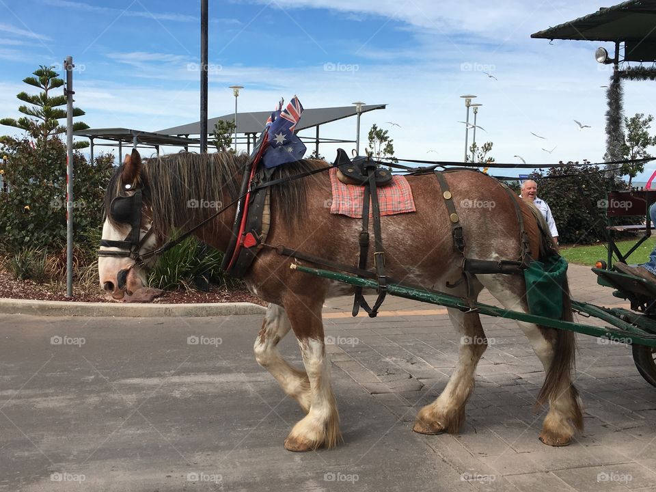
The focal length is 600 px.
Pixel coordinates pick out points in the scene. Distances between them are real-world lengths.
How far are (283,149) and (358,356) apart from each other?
2.81 meters

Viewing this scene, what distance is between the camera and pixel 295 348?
6.41 m

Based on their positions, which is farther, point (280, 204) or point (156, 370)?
point (156, 370)

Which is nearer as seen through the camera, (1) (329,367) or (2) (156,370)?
(1) (329,367)

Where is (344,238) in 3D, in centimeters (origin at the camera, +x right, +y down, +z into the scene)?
(10, -5, 384)

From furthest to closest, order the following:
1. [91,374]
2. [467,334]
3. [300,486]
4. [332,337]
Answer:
1. [332,337]
2. [91,374]
3. [467,334]
4. [300,486]

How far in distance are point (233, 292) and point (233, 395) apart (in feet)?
13.3

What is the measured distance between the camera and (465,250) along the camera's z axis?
13.0ft

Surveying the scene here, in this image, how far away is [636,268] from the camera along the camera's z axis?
438 cm

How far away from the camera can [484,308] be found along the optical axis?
3.93m

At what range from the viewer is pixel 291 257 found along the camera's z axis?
378 cm

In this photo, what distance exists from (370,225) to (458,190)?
0.69 m

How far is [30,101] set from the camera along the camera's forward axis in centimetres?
2130

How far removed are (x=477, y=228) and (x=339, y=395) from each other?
6.20ft

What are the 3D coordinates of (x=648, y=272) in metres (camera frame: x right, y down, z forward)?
(2.30, 0.19, 4.29)

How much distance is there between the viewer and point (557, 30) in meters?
5.70

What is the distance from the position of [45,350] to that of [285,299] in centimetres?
365

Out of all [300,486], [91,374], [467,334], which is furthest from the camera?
[91,374]

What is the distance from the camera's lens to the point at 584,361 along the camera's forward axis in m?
6.02

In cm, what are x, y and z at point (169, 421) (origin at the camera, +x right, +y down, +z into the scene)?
(-116, 128, 437)

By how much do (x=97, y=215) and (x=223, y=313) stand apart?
3.22 m

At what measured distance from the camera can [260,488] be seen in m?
3.38
